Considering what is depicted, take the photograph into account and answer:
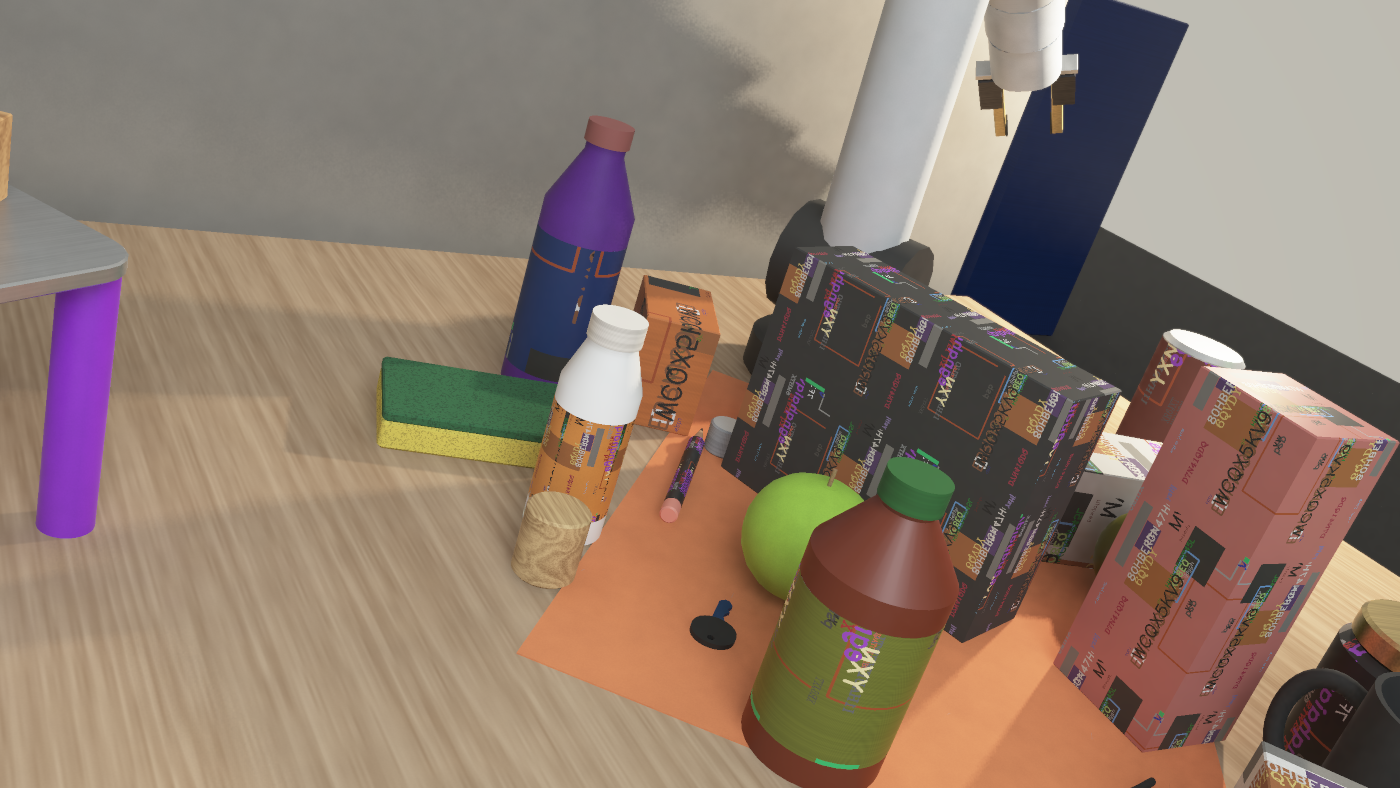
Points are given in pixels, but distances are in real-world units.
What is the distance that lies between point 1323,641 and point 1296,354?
442.3 cm

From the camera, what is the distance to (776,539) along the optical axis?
25.40 inches

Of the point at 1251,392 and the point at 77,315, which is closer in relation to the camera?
the point at 77,315

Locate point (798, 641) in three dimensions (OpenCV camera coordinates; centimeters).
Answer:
(4.2, 10.7, 52.8)

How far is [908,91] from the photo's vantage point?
0.847 meters

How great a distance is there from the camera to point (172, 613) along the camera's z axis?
0.526m

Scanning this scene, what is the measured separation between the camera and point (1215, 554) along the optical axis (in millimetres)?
612

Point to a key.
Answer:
(714, 628)

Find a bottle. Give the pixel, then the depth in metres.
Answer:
(855, 634), 0.510 metres

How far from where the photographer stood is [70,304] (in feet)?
1.651

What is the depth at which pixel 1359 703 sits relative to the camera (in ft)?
1.937

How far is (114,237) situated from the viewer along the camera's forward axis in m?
0.852

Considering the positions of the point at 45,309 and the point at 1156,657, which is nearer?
the point at 1156,657

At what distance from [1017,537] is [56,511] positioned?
47.7 centimetres

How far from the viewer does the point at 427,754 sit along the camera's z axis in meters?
0.495

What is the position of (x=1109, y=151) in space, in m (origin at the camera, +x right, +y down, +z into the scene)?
(1.242, -0.735, 3.711)

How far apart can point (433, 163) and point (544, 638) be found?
0.547 meters

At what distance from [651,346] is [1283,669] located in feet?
1.487
